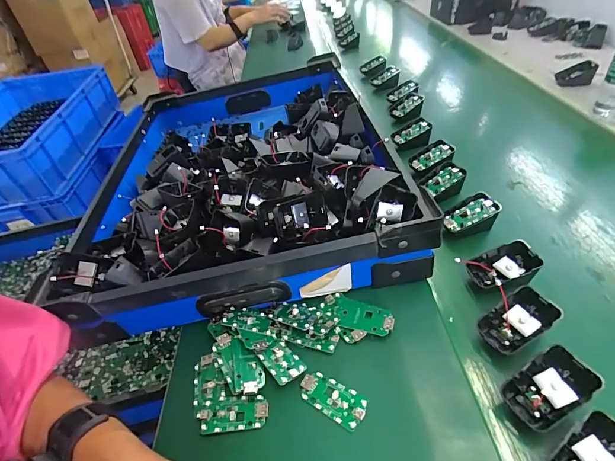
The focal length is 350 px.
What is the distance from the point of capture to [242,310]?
0.397 meters

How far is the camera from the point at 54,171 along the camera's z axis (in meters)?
1.073

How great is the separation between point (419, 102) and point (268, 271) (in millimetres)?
537

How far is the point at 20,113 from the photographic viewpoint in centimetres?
146.1

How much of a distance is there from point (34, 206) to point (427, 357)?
4.003 feet

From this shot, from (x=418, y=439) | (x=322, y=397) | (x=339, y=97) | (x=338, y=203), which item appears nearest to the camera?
(x=418, y=439)

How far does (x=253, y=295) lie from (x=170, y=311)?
0.097m

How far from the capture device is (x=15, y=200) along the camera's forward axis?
1050mm

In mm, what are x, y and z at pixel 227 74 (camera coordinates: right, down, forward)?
(-362, -703, 1571)

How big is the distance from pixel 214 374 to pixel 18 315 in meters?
0.189

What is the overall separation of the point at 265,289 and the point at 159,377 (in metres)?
0.236

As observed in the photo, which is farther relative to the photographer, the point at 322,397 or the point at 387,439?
the point at 322,397

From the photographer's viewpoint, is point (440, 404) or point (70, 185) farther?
point (70, 185)

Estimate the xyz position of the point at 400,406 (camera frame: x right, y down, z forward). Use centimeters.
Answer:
(8.2, 15.5, 30.7)

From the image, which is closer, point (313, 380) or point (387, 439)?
point (387, 439)

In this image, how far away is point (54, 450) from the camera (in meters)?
0.268

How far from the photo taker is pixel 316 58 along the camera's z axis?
0.801 meters

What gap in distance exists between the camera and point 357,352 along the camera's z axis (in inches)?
13.90

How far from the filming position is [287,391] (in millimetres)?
333

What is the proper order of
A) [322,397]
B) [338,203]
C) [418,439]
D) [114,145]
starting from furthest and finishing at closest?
1. [114,145]
2. [338,203]
3. [322,397]
4. [418,439]

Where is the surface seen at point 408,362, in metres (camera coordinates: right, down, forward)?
(0.097, 0.127, 0.335)

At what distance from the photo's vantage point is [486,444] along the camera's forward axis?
11.17 inches

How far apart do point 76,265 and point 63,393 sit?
0.157 meters
